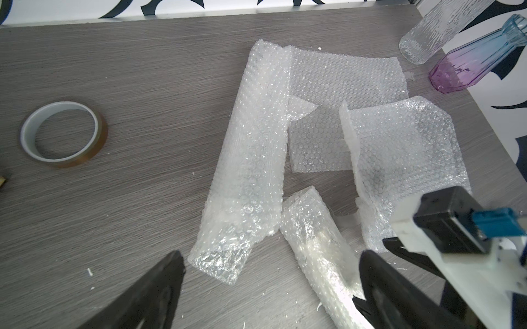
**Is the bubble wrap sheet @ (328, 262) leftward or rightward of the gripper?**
Right

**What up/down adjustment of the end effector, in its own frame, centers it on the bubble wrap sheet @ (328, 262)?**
12.7 cm down

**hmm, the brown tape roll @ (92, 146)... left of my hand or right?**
Left

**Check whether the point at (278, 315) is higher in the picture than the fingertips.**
No

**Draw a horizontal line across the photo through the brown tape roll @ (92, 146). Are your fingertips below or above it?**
Below

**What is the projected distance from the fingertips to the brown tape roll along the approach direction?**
About 17.0 cm

